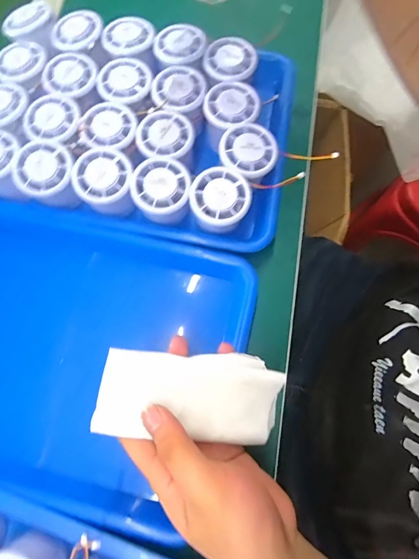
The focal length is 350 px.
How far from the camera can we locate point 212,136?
0.403 m

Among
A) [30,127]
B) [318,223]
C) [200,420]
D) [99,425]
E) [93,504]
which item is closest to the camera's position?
[99,425]

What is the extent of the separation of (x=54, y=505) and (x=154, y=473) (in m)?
0.123

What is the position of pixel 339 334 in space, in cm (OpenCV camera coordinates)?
(15.7, 6.6, 42.6)

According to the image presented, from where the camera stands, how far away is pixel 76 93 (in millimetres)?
362

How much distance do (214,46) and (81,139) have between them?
17.5cm

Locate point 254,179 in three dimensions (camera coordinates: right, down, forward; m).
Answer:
(0.044, -0.098, 0.344)

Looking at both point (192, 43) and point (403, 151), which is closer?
point (192, 43)

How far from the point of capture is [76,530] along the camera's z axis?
0.284 meters

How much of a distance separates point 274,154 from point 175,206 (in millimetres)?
111

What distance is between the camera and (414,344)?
34.1 centimetres

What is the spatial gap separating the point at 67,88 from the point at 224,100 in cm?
16.2

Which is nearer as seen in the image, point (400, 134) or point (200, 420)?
point (200, 420)

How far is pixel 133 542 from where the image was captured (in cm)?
28.3

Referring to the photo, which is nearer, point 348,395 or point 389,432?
point 389,432

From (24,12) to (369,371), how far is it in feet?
1.751

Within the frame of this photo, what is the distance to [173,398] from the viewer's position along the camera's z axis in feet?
0.853

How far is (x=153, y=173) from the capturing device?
0.332 m

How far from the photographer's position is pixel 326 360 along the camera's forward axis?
42.4 centimetres

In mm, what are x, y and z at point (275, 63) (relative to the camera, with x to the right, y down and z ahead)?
(78, -254, 415)

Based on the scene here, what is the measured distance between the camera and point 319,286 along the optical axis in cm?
49.1

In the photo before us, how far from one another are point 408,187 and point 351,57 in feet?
0.973

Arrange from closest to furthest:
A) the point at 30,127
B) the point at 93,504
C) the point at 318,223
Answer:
the point at 93,504
the point at 30,127
the point at 318,223
